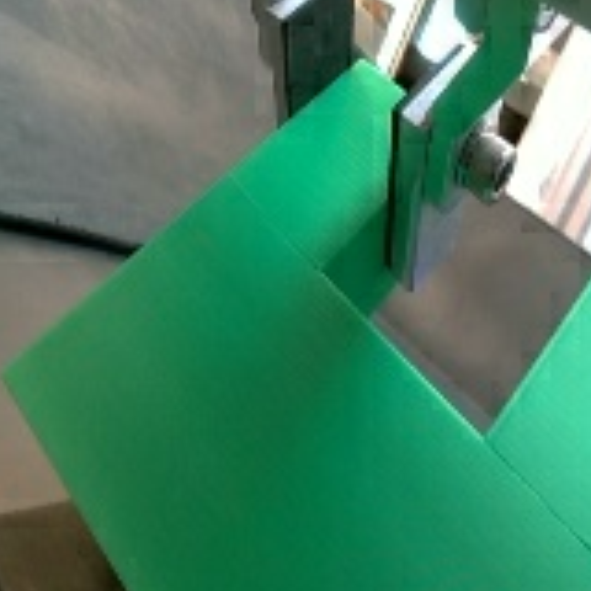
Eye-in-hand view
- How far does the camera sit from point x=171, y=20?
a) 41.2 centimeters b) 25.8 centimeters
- a
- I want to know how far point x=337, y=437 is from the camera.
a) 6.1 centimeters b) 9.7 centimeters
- b
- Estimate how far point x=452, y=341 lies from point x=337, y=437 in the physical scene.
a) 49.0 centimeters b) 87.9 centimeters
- a
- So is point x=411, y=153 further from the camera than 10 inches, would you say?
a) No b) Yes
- a
